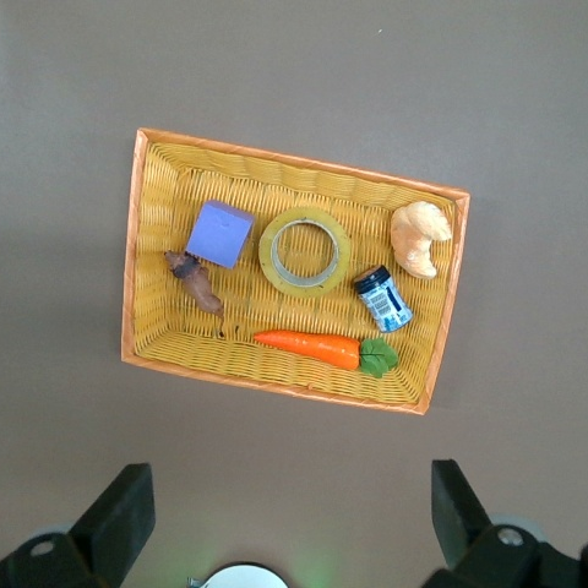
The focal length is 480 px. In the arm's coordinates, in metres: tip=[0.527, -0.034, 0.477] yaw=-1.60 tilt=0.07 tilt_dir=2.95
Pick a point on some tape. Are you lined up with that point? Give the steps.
Tape: at (299, 287)
Where the gripper would land: (316, 276)
Error right in the picture ≈ -0.021 m
Error up in the picture ≈ -0.011 m
Picture right, in the arm's axes = (cos(yaw), sin(yaw)) = (cos(-1.60), sin(-1.60)) = (-0.029, -1.000)
Picture up, in the arm's axes = (-sin(yaw), cos(yaw)) = (1.000, -0.029)
Move = error right × picture right + error up × picture up = -0.021 × (-0.029, -1.000) + (-0.011) × (1.000, -0.029) = (-0.010, 0.021) m
New position = tip + move = (0.527, -0.034) + (-0.010, 0.021) = (0.517, -0.013) m
Distance to move = √((-0.010)² + 0.021²) = 0.023 m
Lined up (within 0.02 m)? 0.023 ≥ 0.02, so no
